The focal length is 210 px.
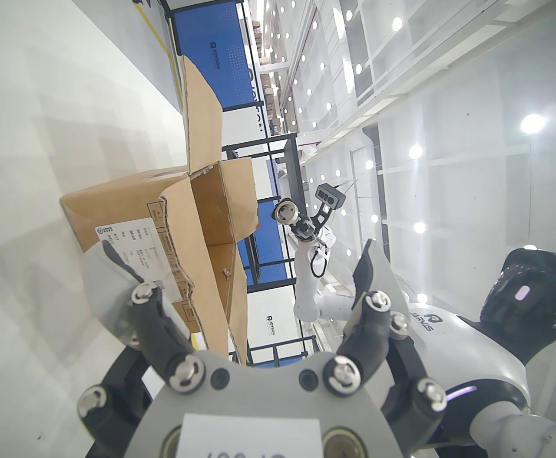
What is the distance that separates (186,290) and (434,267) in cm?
544.9

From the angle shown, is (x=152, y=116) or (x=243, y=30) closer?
(x=152, y=116)

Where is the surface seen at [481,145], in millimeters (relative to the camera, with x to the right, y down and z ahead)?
(3512, -1431, 3123)

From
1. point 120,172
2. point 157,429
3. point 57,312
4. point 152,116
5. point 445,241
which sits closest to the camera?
point 157,429

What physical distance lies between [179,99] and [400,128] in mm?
4301

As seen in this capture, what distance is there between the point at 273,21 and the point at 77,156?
8258mm

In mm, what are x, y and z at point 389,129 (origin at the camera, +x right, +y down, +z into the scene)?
(2736, -2279, 4457)

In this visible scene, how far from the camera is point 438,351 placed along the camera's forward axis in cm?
38.0

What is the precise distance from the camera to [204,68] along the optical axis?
2.863 m

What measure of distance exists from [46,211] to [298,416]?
0.305 m

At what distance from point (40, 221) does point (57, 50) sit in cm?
24.1

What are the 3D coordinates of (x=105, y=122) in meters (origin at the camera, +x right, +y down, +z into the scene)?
(-0.271, -0.187, 0.335)

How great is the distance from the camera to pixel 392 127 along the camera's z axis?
4.380m

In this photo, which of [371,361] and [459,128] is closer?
[371,361]

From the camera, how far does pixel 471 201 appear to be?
3453mm

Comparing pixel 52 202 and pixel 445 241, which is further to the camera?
pixel 445 241

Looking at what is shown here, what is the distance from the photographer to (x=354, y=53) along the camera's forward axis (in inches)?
175.27

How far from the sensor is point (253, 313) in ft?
11.614

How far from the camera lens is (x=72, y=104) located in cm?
26.7

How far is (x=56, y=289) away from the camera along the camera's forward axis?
210mm

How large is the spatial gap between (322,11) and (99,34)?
6.679 m

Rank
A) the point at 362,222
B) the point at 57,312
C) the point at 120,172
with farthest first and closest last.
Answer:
the point at 362,222, the point at 120,172, the point at 57,312

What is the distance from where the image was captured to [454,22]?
266.7 cm
